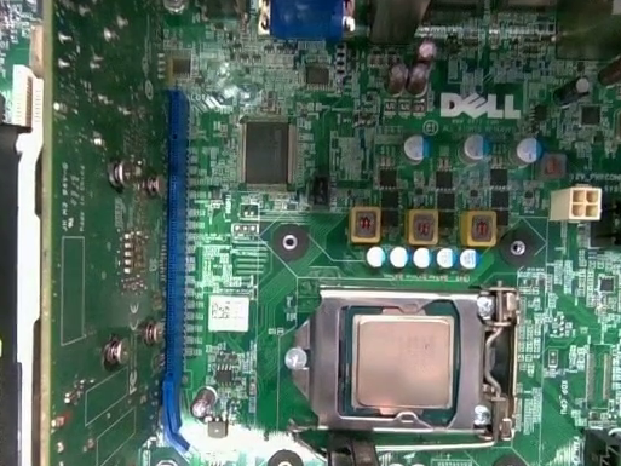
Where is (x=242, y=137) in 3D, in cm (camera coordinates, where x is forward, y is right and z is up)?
(15.9, -2.2, 3.1)

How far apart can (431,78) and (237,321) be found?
10.3 cm

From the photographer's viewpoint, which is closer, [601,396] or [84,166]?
[84,166]

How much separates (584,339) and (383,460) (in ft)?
0.257

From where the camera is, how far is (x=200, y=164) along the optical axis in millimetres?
159

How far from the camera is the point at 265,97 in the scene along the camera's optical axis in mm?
160

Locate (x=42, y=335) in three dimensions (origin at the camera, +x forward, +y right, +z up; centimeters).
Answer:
(8.5, -4.8, -1.9)

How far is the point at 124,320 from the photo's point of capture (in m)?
0.116

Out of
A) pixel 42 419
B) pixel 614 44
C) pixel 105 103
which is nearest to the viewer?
pixel 42 419

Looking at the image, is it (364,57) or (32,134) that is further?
(364,57)

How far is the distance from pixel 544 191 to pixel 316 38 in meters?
0.090

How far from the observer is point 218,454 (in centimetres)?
15.6

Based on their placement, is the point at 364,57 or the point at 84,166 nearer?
the point at 84,166

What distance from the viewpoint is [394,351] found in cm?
15.1

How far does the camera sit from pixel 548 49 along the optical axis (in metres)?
0.159

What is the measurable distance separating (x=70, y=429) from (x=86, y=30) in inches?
3.14

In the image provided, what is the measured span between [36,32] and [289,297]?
0.328ft

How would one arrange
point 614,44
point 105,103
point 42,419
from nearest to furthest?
1. point 42,419
2. point 105,103
3. point 614,44

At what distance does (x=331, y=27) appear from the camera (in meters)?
0.154

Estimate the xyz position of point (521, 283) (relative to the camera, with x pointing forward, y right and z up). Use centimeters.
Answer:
(15.7, 7.0, -1.7)

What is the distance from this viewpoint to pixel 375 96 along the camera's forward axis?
15.9 cm

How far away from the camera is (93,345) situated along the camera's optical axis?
10.1 centimetres
